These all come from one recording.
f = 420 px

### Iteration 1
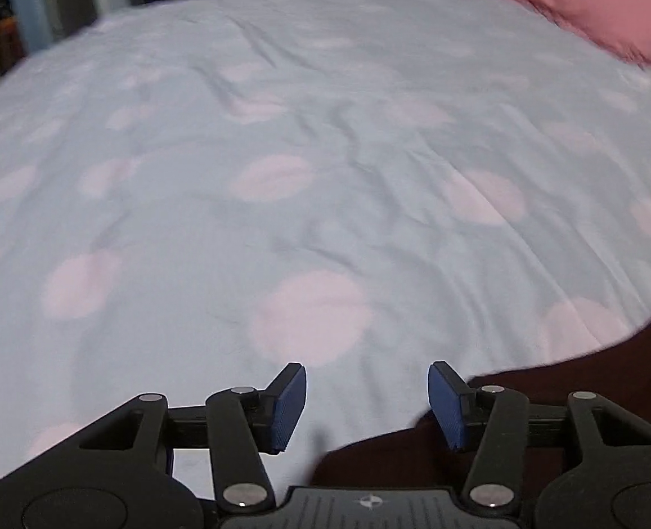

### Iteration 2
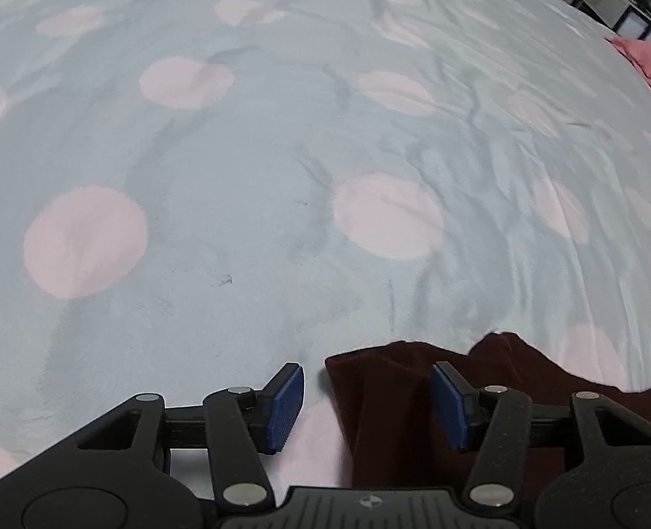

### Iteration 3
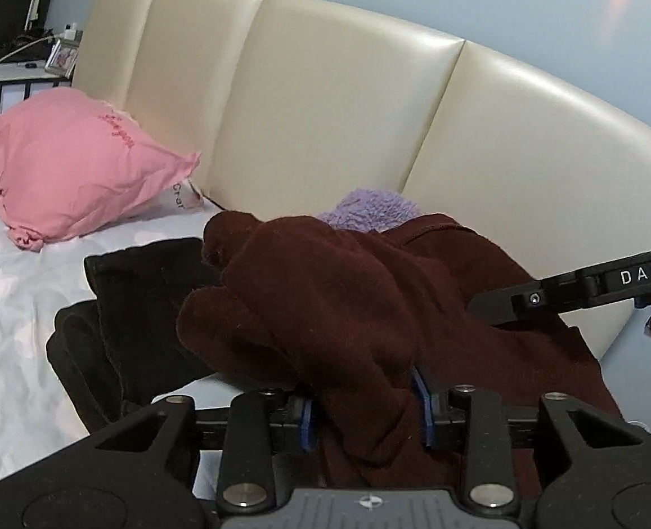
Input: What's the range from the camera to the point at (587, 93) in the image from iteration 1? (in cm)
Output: 47.4 centimeters.
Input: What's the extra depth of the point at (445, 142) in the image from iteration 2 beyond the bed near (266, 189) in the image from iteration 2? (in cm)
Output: 7.7 centimeters.
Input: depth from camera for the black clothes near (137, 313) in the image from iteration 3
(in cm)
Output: 35.0 centimeters.
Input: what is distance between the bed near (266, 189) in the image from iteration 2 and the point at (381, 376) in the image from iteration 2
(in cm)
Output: 13.2 centimeters.
